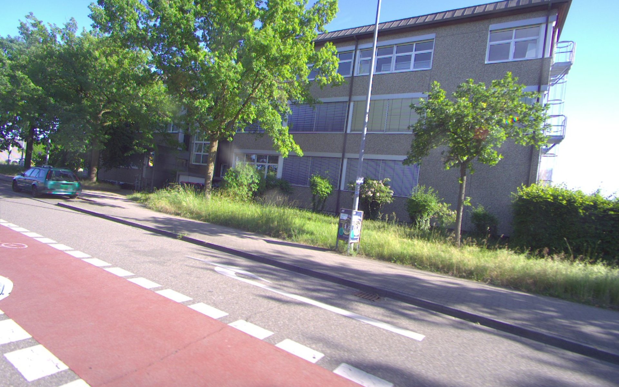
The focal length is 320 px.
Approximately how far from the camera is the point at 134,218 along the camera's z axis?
11515 mm

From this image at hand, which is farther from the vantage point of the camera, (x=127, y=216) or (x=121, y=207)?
(x=121, y=207)

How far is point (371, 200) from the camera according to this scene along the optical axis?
17.4 meters

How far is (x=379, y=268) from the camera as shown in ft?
25.8

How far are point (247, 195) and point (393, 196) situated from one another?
9006 millimetres

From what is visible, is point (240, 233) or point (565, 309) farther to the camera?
point (240, 233)

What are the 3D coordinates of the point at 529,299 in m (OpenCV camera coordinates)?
(4.46, 1.91, 6.51)

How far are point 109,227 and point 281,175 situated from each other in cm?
1552

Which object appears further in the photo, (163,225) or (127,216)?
(127,216)

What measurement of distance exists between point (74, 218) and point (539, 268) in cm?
1349

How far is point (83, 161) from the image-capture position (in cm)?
2915

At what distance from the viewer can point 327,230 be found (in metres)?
11.9

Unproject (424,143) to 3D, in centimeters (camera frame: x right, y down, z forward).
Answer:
(348, -173, 979)

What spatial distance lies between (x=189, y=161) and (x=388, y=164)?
61.0ft

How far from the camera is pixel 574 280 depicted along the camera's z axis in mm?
7080

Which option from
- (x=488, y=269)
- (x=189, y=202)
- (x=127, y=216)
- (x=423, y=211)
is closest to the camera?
(x=488, y=269)

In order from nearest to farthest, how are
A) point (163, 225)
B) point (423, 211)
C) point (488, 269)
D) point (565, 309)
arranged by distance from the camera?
1. point (565, 309)
2. point (488, 269)
3. point (163, 225)
4. point (423, 211)

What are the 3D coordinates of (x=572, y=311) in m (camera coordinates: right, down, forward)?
(4.97, 2.00, 6.04)

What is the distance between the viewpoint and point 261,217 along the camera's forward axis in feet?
39.9

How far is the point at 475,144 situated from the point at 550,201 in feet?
10.9

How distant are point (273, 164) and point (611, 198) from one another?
2348 centimetres

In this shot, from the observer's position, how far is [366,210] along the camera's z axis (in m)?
18.1

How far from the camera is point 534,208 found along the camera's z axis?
11.1m
